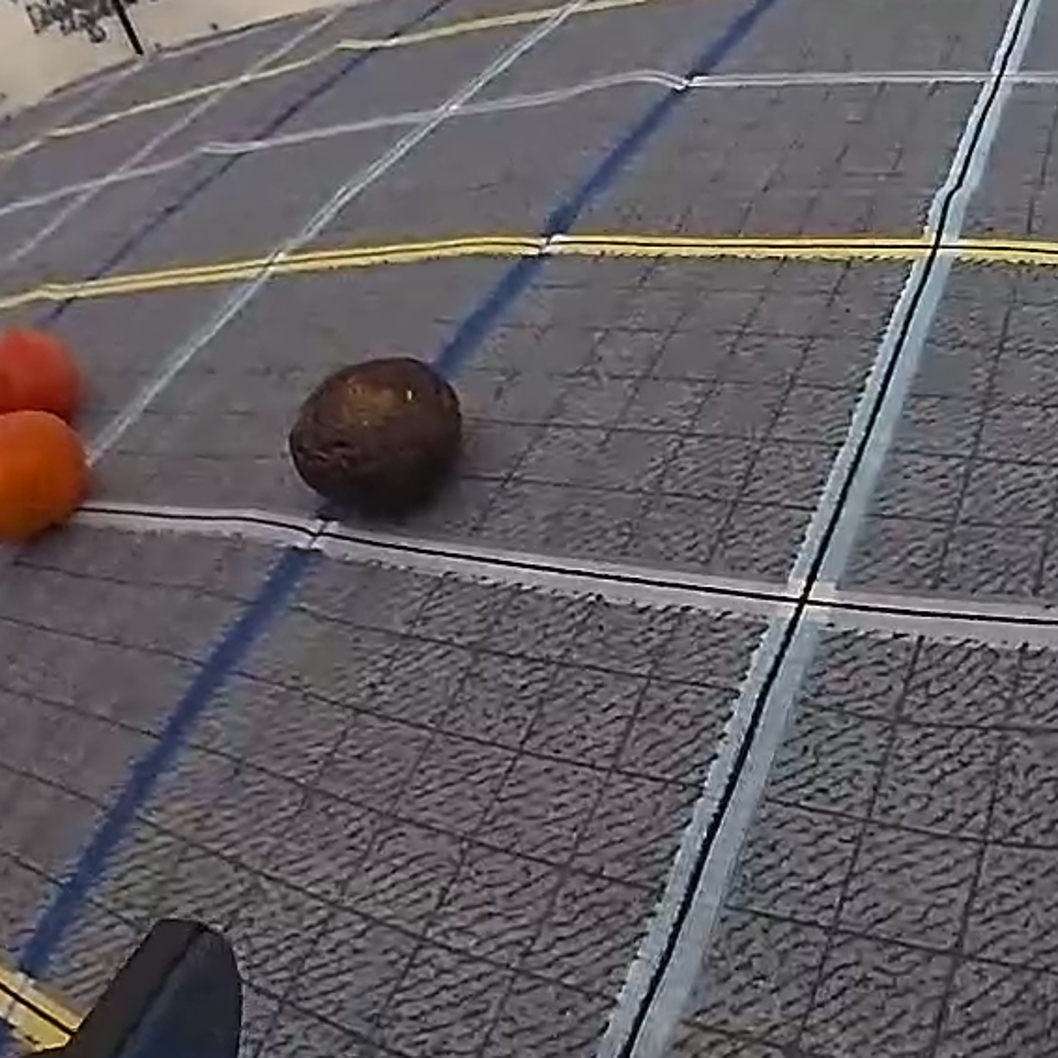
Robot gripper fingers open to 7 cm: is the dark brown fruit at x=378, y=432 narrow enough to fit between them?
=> yes
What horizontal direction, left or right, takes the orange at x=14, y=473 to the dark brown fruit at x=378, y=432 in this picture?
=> right
